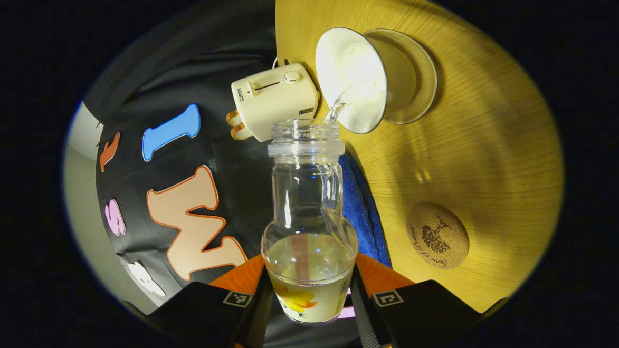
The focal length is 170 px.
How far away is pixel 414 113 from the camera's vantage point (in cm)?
9.8

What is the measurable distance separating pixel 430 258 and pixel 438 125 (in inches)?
6.35

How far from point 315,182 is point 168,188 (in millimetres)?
585

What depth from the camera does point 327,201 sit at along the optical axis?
7.9 cm

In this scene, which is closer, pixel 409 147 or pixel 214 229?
pixel 409 147

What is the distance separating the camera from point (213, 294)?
0.175 feet

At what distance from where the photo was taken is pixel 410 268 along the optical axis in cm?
20.2

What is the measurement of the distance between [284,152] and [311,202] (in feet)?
0.09

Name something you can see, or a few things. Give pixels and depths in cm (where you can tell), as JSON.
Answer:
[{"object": "worktop", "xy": [476, 146]}, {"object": "bottle", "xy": [309, 220], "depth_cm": 7.7}, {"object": "cup", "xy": [352, 78]}]

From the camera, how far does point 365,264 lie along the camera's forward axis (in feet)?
0.33

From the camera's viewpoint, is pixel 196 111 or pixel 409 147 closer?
pixel 409 147

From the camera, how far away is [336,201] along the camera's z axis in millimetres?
82

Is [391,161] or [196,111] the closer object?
[391,161]

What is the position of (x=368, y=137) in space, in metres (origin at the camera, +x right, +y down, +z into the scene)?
(0.074, -0.052, 0.200)

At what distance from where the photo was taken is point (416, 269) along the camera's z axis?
0.604ft

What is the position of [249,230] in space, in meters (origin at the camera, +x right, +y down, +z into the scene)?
(-0.171, 0.180, 0.437)

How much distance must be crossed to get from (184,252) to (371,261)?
0.56 m

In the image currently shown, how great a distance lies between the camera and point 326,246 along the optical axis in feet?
0.25
